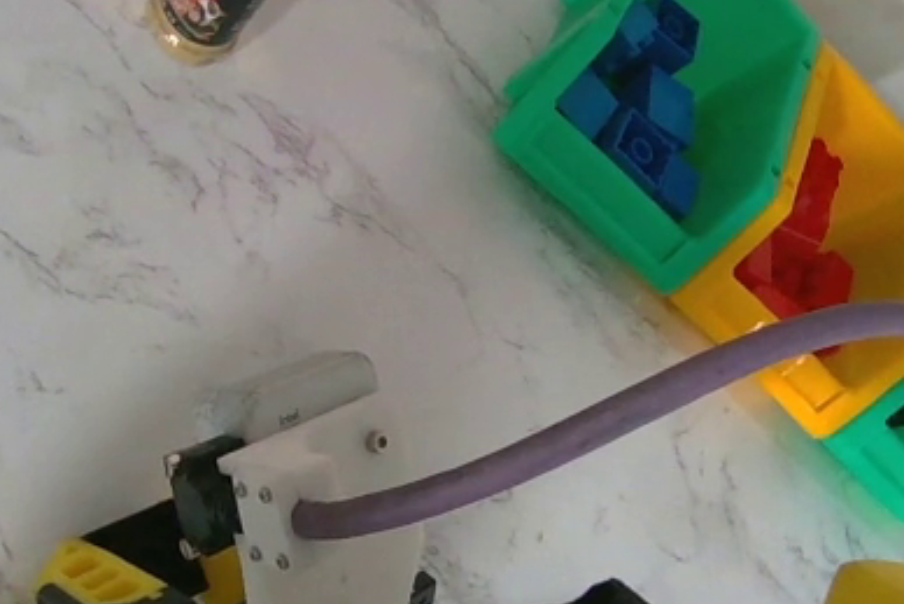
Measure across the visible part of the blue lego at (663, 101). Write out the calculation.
True size ≈ 4.4 cm
Edges: (630, 75), (694, 126)
Size in the image = √((694 − 630)² + (126 − 75)²) = 82 px
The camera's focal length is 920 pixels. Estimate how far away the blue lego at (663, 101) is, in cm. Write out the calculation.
Depth = focal length × true size / size in the image = 920 × 4.4 / 82 = 49.4 cm
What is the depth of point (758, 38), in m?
0.505
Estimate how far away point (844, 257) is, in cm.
54.8
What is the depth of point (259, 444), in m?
0.196
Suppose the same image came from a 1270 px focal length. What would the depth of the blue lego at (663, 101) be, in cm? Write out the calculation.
Depth = focal length × true size / size in the image = 1270 × 4.4 / 82 = 68.1 cm
